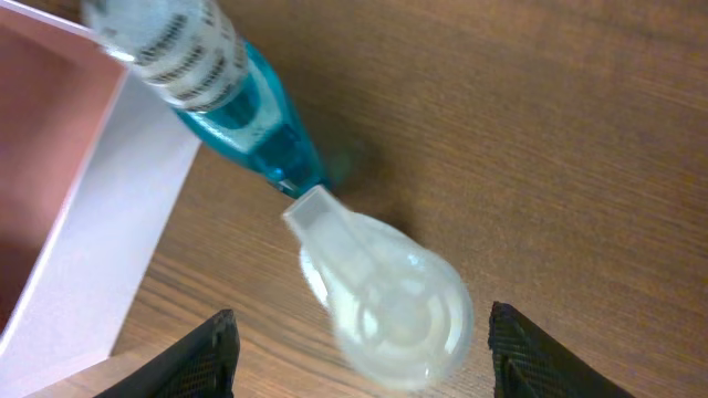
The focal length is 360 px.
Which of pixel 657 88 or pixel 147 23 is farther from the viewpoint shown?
pixel 657 88

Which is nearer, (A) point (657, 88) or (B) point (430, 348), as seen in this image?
(B) point (430, 348)

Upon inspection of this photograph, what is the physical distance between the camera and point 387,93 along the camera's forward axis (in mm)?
268

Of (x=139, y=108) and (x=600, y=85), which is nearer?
(x=139, y=108)

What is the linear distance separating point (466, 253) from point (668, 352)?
5.85 inches

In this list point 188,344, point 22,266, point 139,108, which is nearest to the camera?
point 188,344

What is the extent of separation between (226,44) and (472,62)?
0.22 m

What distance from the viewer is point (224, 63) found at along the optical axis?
0.10m

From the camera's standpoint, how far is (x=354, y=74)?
27.0 cm

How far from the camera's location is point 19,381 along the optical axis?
0.18 meters

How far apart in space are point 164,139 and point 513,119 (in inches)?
9.44

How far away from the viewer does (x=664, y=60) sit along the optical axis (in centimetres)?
26.6

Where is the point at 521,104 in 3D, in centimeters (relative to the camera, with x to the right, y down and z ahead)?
(12.6, -6.9, 26.4)

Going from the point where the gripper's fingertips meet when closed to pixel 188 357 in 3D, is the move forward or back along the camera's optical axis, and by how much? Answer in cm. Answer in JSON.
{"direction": "back", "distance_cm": 2.7}

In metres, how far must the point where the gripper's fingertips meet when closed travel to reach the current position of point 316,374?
0.17

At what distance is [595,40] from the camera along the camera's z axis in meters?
0.27

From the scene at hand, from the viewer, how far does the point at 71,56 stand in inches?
10.27

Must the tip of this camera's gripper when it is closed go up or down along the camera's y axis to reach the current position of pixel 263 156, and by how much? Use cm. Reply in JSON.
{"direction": "up", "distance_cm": 5.0}

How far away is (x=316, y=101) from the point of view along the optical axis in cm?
26.8

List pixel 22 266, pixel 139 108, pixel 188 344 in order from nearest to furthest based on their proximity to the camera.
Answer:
1. pixel 188 344
2. pixel 139 108
3. pixel 22 266

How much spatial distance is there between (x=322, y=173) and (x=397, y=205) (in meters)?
0.06

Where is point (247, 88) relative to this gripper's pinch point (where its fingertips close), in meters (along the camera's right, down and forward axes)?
(-0.035, -0.072, 0.026)

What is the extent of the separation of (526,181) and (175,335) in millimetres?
270

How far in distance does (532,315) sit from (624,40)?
0.714 ft

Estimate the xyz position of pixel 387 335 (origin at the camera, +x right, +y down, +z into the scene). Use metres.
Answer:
(0.009, 0.033, 0.087)

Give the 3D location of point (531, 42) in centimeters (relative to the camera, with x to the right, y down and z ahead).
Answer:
(13.7, -11.8, 27.0)

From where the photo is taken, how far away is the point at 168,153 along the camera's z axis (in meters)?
0.23
